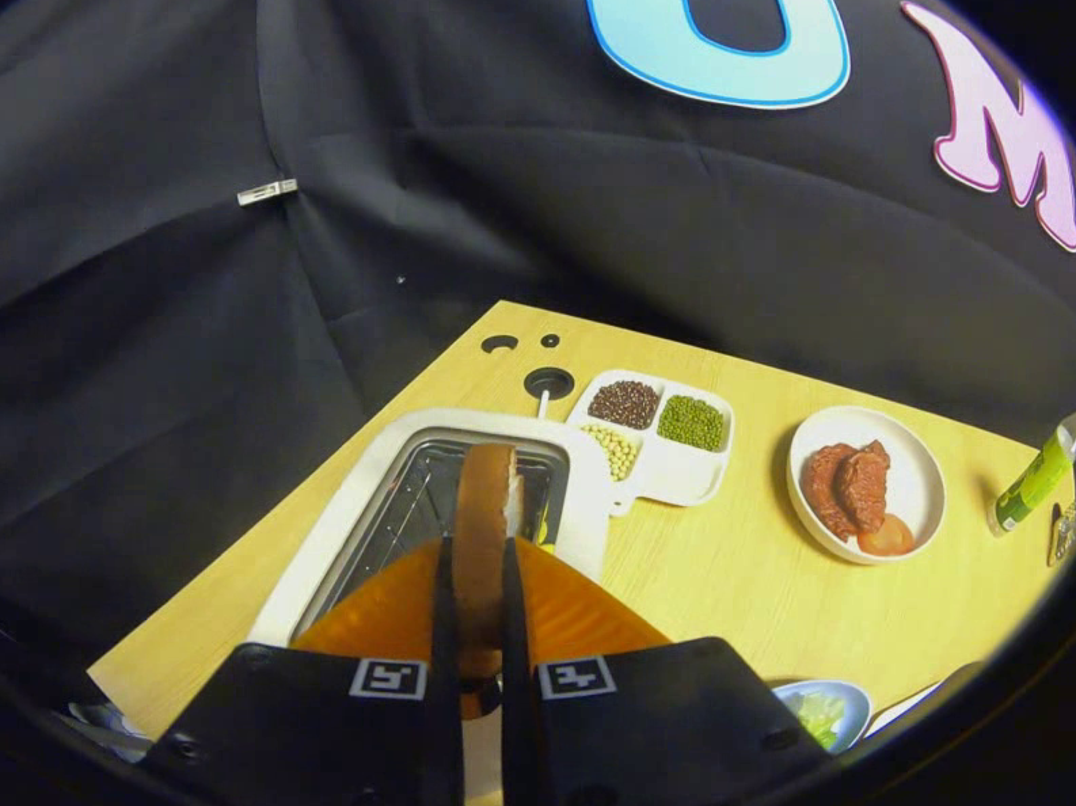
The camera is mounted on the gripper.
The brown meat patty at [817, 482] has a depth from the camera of 12 inches.
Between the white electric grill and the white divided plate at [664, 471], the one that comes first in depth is the white electric grill.
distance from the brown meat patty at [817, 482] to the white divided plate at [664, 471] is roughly 6 inches
